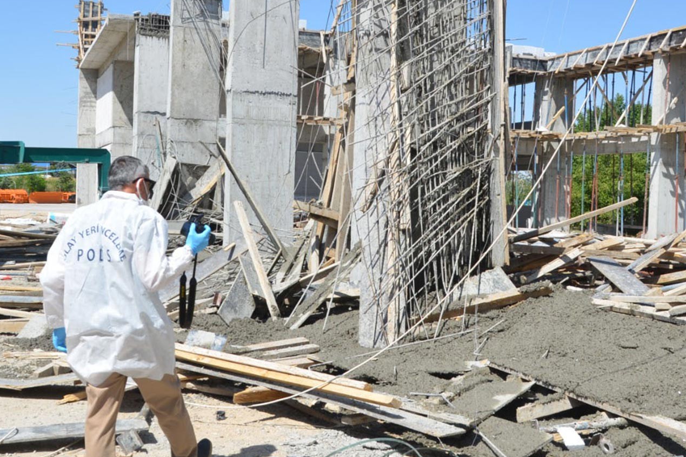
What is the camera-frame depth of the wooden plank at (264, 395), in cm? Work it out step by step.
Edges: (233, 401), (289, 393)
Real span across the view ≈ 39.3 cm
Span in the image = √((289 − 233)² + (401 − 393)²) = 57 px
Focal length ≈ 770 px
Distance = focal length × real span ÷ span in the image = 770 × 39.3 ÷ 57 = 530.9 cm
